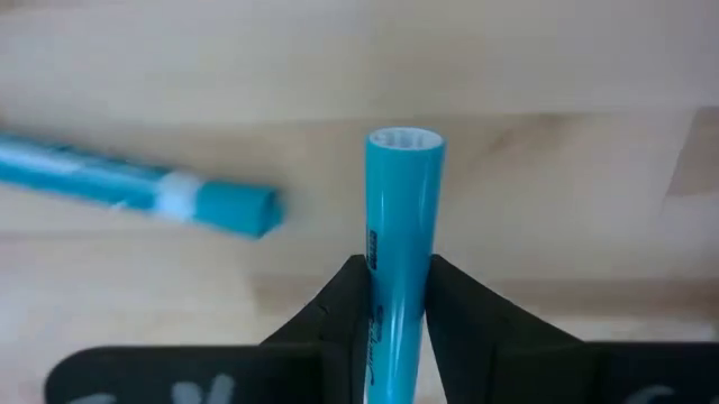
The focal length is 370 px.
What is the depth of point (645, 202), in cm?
12.2
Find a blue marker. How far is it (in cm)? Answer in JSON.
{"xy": [406, 149], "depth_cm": 7.5}
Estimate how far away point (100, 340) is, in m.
0.182
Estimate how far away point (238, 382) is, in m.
0.036
